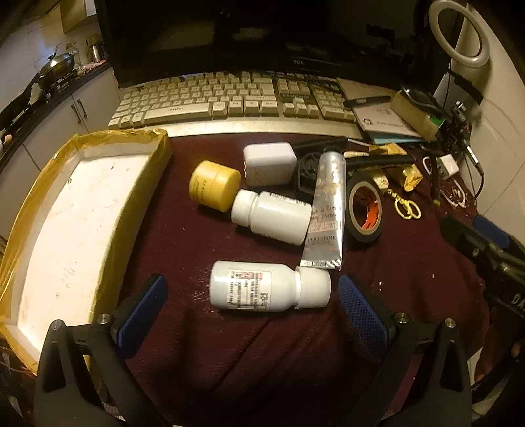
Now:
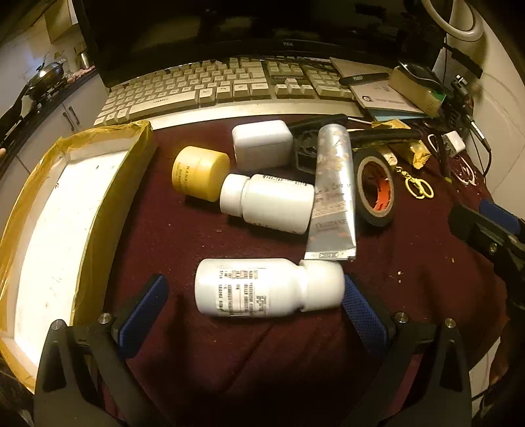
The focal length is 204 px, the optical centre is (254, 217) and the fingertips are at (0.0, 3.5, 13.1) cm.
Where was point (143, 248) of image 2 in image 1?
[158, 248]
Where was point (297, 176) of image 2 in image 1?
[298, 195]
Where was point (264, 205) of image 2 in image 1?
[269, 219]
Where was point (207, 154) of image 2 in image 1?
[222, 171]
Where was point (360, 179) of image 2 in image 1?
[351, 202]
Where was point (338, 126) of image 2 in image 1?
[337, 154]
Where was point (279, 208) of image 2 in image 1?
[281, 223]
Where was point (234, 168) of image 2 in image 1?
[244, 184]
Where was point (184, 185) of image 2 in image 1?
[201, 196]
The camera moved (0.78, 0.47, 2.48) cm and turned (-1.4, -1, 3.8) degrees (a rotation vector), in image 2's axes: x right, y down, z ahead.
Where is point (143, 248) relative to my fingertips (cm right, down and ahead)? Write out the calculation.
Same point in image 1: (158, 248)
Lens distortion: too large to triangulate
Estimated depth ≈ 14.1 cm
Right of the camera ≈ -8.7 cm
Down from the camera ≈ 2.4 cm
From the fingertips = (right, down, depth) - fingertips = (-8.7, 2.4, 14.1) - (0.0, 3.5, 13.1) = (-8.7, -1.1, 1.0) cm
Between the fingers? no
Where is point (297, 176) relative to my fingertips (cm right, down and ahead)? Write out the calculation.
Same point in image 1: (298, 195)
Lens distortion: small
With the camera's turn undone = (298, 195) rotated by (1.4, 1, -3.8) degrees = (300, 187)
Parallax in y = 187 - 176 = 11 px
Pixels from centre = 187 - 217 = -30 px
Depth = (focal length × move down - pixels from centre × move ahead) / parallax = (204 × 0.47 - (-30) × 2.48) / 11 = (95.88 - (-74.4)) / 11 = 170.28 / 11 = 15.5 cm
Right of the camera = (x - centre x) × depth / focal length = (297 - 254) × 15.5 / 204 = 3.3 cm
Down from the camera = (y - centre y) × depth / focal length = (176 - 217) × 15.5 / 204 = -3.1 cm
From the fingertips = (right, down, depth) - fingertips = (3.3, -3.1, 15.5) - (0.0, 3.5, 13.1) = (3.3, -6.6, 2.4) cm
Between the fingers? no
